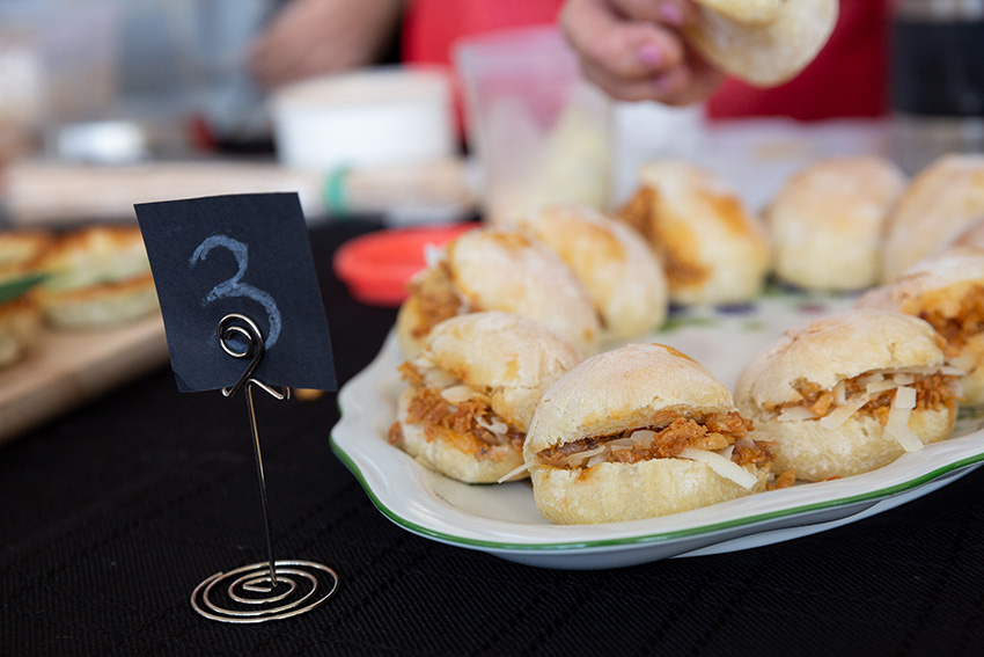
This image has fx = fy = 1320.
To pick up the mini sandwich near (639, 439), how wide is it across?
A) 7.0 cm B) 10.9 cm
A)
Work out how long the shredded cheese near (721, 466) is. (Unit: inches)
0.9 in
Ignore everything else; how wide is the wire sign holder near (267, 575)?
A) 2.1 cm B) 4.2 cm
B)
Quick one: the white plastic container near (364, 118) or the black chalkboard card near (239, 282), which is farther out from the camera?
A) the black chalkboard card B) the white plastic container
B)
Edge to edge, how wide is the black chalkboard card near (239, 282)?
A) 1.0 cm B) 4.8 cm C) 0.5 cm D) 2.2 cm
B)
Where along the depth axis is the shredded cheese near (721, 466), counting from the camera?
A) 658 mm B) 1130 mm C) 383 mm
C)
